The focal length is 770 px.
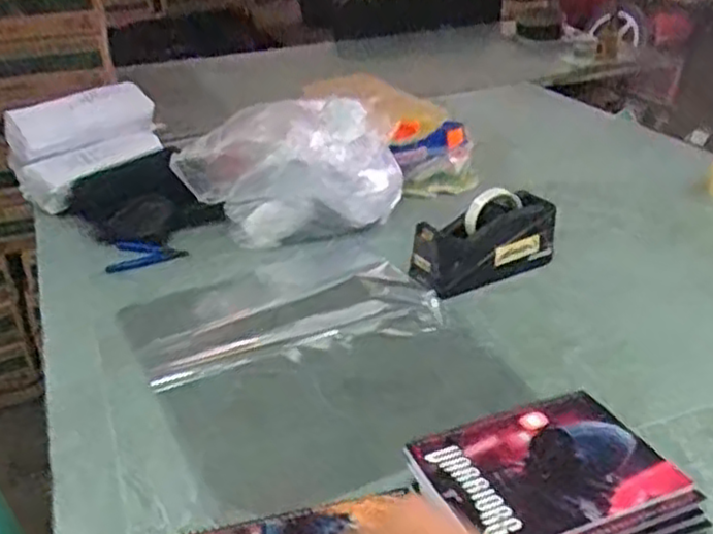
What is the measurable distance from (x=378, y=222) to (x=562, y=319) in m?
0.400

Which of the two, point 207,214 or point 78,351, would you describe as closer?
point 78,351

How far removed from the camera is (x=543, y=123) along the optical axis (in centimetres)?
170.7

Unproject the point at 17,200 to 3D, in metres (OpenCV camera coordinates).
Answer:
(-0.984, -0.193, 2.200)

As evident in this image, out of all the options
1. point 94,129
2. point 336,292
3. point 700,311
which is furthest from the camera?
point 94,129

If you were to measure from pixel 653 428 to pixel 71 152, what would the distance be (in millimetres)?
1331

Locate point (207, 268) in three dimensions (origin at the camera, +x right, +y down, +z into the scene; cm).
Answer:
(-23.7, 0.2, 121.8)

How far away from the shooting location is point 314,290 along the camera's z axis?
1119 mm

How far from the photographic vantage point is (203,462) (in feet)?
2.584

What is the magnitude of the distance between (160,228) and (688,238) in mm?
860

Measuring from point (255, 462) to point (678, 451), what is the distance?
42.7 cm

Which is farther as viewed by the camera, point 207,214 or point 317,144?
point 207,214

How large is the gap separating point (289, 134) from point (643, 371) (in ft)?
1.996

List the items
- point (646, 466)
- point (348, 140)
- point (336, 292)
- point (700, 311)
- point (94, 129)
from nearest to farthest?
point (646, 466)
point (700, 311)
point (336, 292)
point (348, 140)
point (94, 129)

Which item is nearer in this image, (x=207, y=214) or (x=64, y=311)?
(x=64, y=311)

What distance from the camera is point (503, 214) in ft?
3.624

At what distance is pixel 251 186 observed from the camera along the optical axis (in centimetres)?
117.8

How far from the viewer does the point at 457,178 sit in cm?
148.8

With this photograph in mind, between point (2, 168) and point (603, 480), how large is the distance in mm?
2073

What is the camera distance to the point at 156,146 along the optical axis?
171.9 centimetres

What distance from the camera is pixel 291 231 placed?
4.136 ft

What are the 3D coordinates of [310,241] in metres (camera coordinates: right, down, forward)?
(-0.077, -0.042, 1.265)

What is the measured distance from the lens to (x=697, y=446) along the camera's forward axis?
78.2cm
